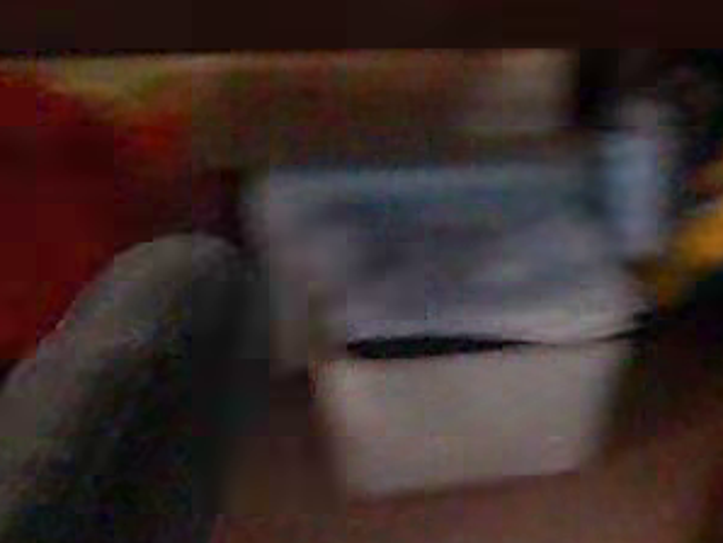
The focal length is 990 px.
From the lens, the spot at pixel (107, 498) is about 7.0 centimetres away.
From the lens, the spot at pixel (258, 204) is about 114.3 centimetres away.
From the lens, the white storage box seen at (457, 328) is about 95.4 centimetres away.
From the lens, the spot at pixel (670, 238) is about 109.8 centimetres away.
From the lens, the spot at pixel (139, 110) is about 109.5 centimetres away.
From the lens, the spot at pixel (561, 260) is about 101.3 centimetres away.
